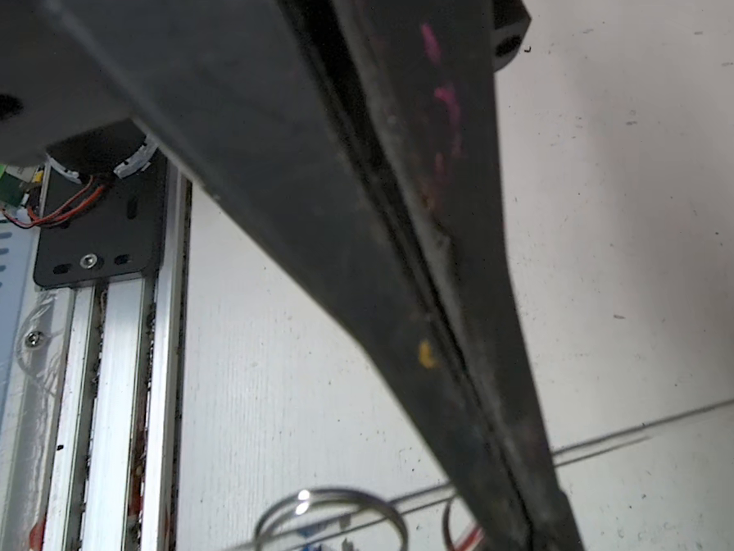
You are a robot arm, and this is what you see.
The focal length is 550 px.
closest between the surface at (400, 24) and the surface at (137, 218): The surface at (400, 24)
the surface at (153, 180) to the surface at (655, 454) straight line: 38.4 centimetres
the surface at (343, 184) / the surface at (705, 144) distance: 44.1 centimetres
